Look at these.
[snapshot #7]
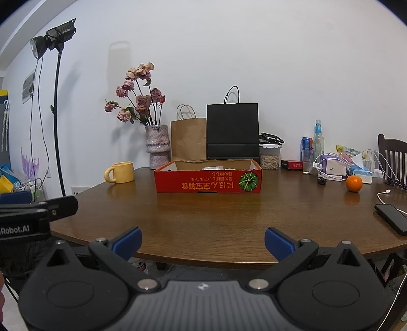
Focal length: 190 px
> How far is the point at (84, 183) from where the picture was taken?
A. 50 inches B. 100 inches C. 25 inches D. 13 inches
A
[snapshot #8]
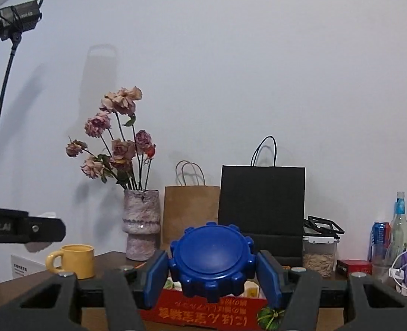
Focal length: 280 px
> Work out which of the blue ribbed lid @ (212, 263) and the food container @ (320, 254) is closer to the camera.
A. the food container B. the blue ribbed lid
B
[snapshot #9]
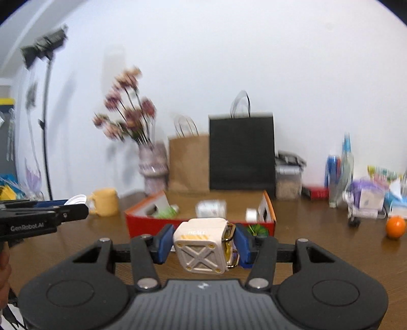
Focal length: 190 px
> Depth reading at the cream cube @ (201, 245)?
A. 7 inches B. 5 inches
B
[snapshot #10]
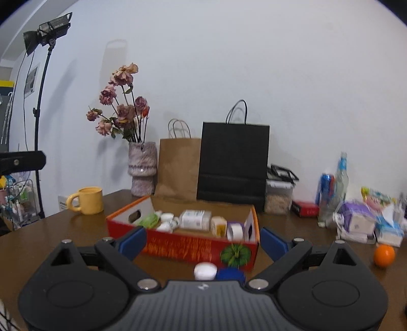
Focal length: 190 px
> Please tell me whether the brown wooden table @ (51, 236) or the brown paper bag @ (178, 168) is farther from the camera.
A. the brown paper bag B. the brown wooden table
A
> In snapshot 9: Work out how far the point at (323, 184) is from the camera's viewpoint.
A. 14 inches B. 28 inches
B
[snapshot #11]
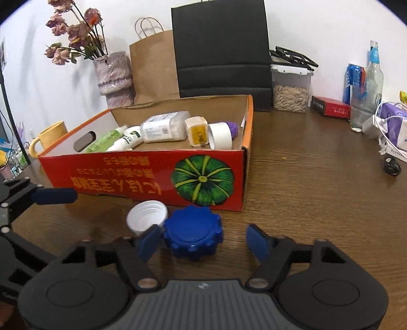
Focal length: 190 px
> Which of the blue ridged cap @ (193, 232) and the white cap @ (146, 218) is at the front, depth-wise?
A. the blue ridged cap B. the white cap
A
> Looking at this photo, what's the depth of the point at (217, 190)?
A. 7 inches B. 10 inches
A
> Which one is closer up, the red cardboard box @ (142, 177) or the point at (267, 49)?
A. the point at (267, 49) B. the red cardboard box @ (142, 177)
B
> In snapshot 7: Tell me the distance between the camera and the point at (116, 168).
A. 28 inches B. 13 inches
A
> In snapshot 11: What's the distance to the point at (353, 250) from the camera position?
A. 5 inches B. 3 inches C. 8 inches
A
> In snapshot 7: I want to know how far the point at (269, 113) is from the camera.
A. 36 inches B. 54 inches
A
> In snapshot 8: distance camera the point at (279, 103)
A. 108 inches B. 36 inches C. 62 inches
B
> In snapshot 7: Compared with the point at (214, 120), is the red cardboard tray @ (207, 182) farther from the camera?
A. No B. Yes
A
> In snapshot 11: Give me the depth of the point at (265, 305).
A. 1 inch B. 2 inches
B
